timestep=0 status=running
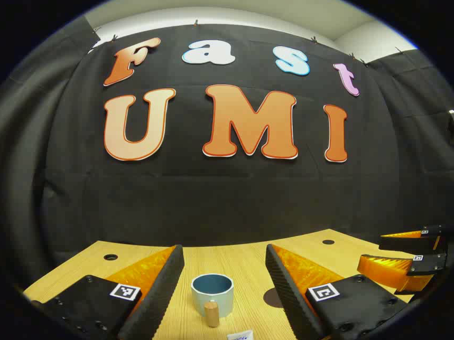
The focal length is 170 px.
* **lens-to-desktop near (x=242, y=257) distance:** 563 mm
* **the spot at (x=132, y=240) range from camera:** 627 mm
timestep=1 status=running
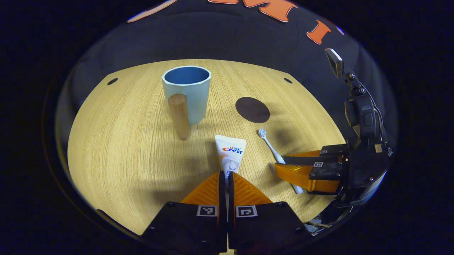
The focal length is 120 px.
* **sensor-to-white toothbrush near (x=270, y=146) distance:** 220 mm
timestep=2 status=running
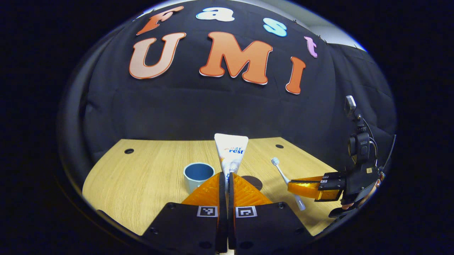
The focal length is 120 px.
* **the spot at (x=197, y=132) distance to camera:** 636 mm
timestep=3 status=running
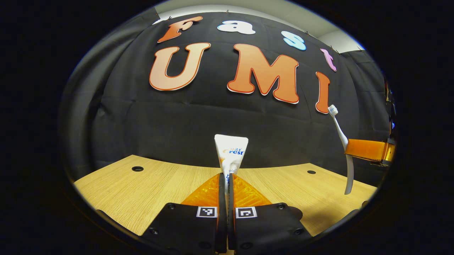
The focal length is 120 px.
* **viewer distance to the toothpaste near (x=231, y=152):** 151 mm
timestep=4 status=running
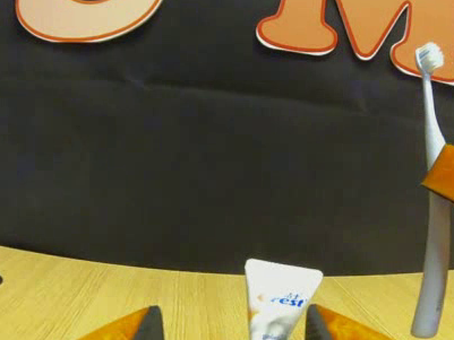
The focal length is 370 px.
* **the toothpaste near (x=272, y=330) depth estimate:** 186 mm
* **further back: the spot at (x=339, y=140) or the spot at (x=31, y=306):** the spot at (x=339, y=140)
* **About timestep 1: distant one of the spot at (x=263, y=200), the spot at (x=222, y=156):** the spot at (x=222, y=156)
